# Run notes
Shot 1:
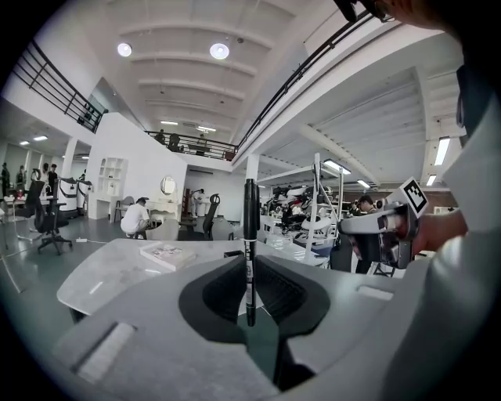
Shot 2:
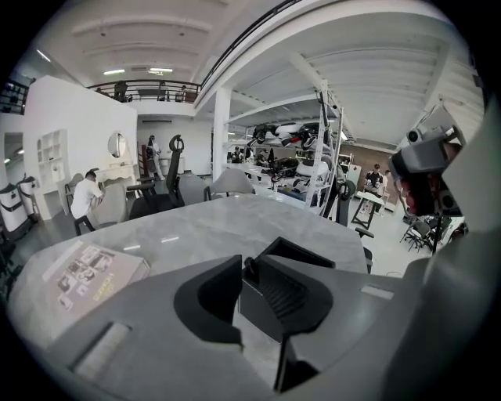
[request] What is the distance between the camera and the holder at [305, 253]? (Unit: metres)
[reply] ~0.15 meters
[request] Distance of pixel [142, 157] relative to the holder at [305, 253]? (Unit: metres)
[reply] ~5.17 meters
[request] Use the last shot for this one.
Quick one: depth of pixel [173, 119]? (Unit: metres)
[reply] ~4.05 meters
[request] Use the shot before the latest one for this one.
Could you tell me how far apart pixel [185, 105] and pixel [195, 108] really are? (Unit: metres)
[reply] ~0.65 meters
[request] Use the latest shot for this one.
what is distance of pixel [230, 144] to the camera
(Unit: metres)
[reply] ~2.09 meters
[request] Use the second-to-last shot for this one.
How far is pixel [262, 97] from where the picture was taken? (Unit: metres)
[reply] ~3.87 meters
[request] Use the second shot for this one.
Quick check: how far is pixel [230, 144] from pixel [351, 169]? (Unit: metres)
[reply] ~4.93 meters
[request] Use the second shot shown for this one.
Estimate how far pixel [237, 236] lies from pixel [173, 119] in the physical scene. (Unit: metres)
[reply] ~6.08 meters
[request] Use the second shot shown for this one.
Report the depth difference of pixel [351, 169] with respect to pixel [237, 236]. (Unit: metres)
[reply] ~3.58 meters
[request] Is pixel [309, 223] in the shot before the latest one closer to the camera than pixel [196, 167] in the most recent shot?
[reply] Yes
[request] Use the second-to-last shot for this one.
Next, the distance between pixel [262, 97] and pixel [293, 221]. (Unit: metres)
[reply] ~4.92 meters
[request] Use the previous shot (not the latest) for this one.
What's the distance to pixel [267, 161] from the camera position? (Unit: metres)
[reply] ~3.96 meters
